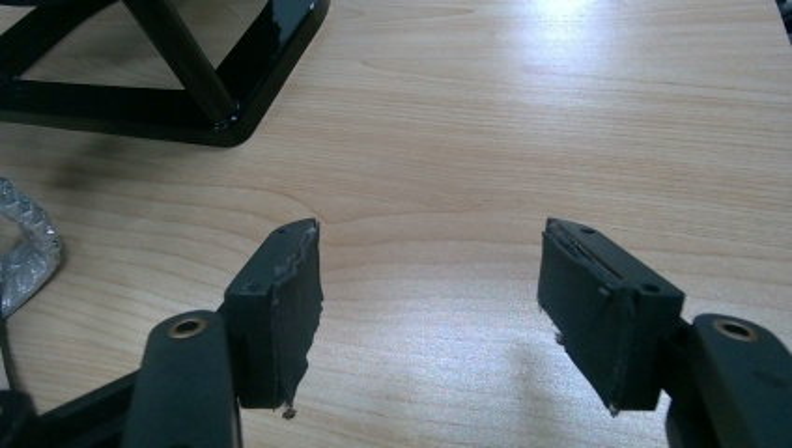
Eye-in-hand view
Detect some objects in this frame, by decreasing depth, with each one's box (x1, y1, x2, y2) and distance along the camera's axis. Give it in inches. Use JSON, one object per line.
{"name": "black metal stand", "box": [0, 0, 329, 147], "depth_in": 8.3}
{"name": "silver foil object", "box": [0, 177, 62, 319], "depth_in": 7.4}
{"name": "black metal stand", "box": [0, 220, 323, 448], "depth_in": 2.6}
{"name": "black metal stand", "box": [538, 218, 792, 448], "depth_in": 2.5}

